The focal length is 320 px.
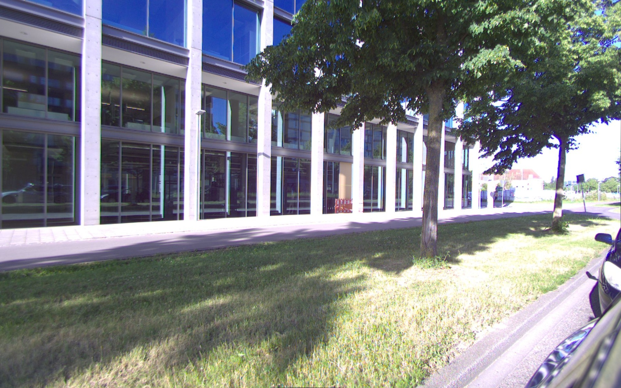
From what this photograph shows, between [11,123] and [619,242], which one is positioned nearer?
[619,242]

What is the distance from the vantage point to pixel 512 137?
13409mm

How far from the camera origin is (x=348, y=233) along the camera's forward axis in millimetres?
11373

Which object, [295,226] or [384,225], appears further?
[384,225]

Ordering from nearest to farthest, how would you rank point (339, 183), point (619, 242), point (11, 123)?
point (619, 242), point (11, 123), point (339, 183)

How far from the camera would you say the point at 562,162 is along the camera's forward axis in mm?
12904

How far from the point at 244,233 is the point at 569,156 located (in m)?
13.1

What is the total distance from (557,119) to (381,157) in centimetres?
1295

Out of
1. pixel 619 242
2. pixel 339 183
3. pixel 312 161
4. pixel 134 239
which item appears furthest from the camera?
pixel 339 183

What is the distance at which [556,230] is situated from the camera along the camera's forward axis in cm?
1265

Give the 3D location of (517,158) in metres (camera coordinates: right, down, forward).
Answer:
(9.16, -1.32, 13.94)

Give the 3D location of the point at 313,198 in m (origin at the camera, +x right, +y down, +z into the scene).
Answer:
(0.45, 0.46, 18.91)

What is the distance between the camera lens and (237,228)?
459 inches

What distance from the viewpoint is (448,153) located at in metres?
33.1

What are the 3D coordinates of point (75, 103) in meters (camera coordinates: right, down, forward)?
(-10.17, -3.68, 14.15)

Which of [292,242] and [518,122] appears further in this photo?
[518,122]

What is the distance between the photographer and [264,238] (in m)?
9.81

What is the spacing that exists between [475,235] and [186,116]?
40.3ft

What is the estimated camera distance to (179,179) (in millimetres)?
15572

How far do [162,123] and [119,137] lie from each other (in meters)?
3.27

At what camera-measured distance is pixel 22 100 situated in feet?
61.9

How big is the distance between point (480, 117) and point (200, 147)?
12.1 metres

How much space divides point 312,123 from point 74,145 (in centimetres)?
1163
